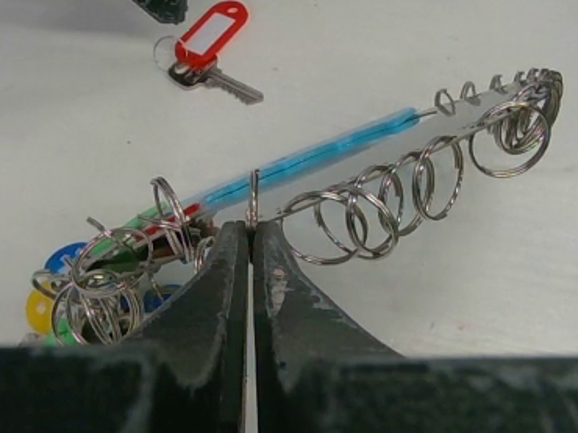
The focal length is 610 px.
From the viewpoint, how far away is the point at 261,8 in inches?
12.37

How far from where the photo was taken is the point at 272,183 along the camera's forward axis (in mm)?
264

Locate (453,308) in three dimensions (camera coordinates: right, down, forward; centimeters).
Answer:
(6.1, 3.4, 23.5)

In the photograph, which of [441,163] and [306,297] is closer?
[306,297]

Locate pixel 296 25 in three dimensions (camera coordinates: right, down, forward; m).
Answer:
(0.004, -0.098, 0.307)

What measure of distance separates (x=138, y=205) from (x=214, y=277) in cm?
17.2

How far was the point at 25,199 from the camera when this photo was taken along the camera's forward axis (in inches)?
10.83

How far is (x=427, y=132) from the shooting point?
271 mm

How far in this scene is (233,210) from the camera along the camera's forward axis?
0.858 feet

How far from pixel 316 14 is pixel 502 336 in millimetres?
179

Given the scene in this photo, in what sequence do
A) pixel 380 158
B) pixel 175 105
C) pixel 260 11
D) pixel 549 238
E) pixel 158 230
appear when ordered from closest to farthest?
pixel 158 230, pixel 549 238, pixel 380 158, pixel 175 105, pixel 260 11

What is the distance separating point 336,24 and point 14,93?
170mm

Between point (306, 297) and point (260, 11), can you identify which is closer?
point (306, 297)

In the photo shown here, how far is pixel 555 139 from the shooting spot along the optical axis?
0.862ft

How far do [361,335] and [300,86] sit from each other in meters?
0.22

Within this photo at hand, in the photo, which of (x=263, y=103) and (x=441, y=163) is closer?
(x=441, y=163)

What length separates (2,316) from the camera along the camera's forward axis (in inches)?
9.86

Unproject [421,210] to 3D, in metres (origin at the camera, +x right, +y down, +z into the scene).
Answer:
(0.053, -0.003, 0.249)

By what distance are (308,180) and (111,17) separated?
15.3 centimetres

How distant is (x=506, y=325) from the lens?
23.0 cm

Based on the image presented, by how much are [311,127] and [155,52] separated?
0.10m

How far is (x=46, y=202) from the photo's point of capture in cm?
27.4

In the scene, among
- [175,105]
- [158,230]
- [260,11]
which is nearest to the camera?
[158,230]
